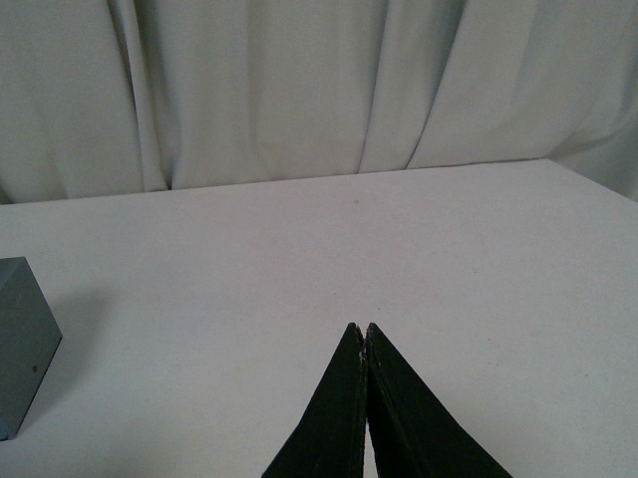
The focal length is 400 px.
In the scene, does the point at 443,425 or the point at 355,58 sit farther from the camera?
the point at 355,58

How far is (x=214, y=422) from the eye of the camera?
10.44 inches

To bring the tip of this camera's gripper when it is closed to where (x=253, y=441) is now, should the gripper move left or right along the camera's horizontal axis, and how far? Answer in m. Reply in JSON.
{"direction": "left", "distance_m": 0.050}

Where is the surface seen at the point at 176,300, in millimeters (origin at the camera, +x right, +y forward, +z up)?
(-134, 372, -53)

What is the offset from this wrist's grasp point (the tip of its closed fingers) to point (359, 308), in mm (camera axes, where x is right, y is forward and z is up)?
(29, 263, -36)

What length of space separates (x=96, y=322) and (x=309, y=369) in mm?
196

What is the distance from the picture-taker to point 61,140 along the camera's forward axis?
1.623 feet

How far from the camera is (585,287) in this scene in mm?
392

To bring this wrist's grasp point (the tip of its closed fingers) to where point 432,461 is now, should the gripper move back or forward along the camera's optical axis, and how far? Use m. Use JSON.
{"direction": "back", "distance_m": 0.041}

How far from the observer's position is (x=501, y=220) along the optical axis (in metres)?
0.508

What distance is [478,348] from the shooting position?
1.060ft

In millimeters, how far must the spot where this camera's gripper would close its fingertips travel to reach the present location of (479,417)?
220

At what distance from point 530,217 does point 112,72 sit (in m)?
0.543

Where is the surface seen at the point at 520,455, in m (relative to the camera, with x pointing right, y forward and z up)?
(0.127, 0.248, -0.134)

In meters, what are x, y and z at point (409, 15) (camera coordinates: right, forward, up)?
(0.110, 0.482, 0.280)

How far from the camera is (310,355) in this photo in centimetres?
31.6

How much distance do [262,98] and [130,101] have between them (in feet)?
0.529

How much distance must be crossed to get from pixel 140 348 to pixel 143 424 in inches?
2.89

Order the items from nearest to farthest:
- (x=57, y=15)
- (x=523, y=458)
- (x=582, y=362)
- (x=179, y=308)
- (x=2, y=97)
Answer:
(x=523, y=458), (x=582, y=362), (x=179, y=308), (x=57, y=15), (x=2, y=97)

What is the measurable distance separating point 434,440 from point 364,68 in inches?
20.78

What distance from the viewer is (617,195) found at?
0.572m

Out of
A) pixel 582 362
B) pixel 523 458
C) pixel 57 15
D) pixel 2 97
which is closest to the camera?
pixel 523 458

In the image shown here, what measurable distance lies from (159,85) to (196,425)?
403 mm

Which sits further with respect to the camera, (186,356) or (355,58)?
(355,58)

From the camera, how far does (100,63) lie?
0.445 metres

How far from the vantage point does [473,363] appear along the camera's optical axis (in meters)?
0.309
